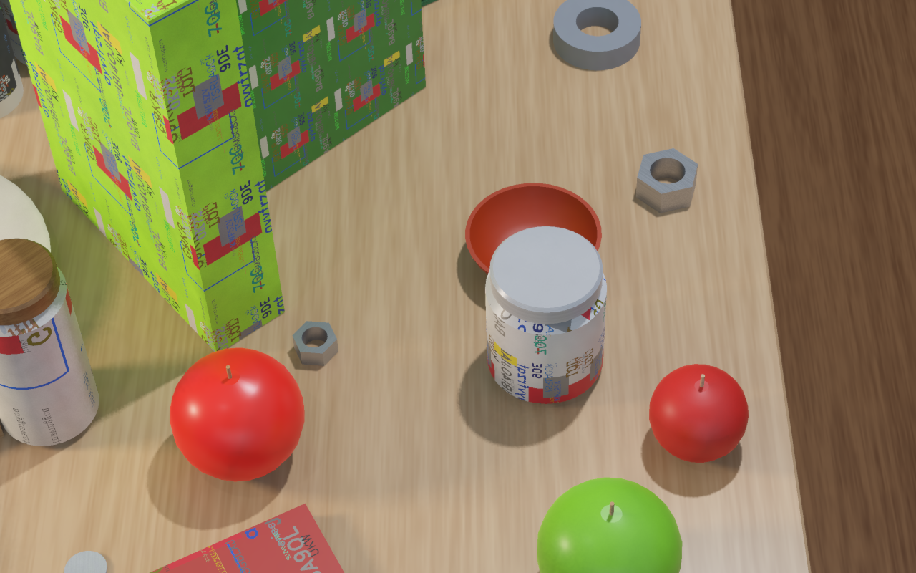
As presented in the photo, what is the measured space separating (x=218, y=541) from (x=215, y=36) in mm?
309

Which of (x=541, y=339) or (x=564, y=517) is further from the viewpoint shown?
(x=541, y=339)

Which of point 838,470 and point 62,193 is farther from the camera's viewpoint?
point 838,470

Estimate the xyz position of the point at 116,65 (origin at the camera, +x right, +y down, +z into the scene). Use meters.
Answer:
(-0.199, -0.129, 1.103)

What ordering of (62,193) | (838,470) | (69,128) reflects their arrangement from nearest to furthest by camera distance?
(69,128)
(62,193)
(838,470)

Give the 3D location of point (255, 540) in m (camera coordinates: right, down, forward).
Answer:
(-0.122, 0.153, 1.141)

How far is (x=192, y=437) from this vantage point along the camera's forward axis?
113.6cm

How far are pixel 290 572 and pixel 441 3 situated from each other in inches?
20.42

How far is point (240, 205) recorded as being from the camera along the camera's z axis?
116.7cm

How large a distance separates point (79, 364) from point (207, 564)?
149mm

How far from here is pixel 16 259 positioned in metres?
1.122

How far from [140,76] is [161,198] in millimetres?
109

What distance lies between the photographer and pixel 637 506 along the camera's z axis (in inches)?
42.20

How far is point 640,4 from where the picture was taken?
1452 millimetres

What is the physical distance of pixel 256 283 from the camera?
1227 mm

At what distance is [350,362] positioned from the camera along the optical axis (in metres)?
1.239

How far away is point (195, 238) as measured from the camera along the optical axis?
115.8 cm
